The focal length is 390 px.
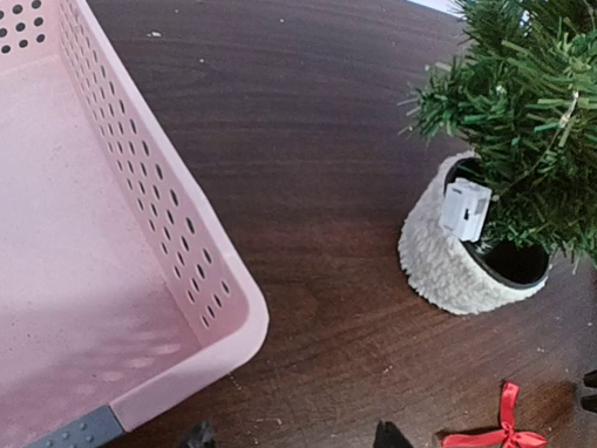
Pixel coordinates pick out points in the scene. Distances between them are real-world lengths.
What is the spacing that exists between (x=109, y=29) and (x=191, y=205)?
260mm

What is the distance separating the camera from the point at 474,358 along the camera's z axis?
0.837ft

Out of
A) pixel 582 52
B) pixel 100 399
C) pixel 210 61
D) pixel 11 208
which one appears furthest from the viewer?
pixel 210 61

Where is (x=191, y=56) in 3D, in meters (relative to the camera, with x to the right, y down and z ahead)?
(-0.091, -0.145, 0.312)

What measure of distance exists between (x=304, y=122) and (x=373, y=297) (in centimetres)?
14.9

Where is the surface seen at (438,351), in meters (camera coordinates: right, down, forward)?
(0.096, 0.086, 0.248)

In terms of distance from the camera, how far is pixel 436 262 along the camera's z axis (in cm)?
23.4

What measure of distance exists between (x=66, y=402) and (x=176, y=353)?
0.214 feet

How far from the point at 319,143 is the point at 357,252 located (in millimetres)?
95

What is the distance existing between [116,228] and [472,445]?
10.52 inches

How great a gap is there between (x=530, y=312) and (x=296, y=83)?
0.287 metres

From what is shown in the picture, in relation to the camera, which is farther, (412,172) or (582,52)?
(412,172)

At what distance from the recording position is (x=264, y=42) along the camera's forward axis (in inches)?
13.90

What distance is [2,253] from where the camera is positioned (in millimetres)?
183

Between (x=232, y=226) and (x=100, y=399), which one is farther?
(x=232, y=226)

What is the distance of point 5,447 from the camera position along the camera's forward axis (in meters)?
0.136

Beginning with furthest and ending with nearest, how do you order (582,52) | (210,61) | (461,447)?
(210,61)
(461,447)
(582,52)

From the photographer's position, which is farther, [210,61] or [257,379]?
[210,61]

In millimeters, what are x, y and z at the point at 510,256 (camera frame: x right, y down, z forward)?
(145, 21, 244)

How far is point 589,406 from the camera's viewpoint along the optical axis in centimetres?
25.0

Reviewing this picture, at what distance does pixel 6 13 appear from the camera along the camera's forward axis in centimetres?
20.4

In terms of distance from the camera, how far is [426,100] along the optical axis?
155mm

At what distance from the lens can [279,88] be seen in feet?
1.065
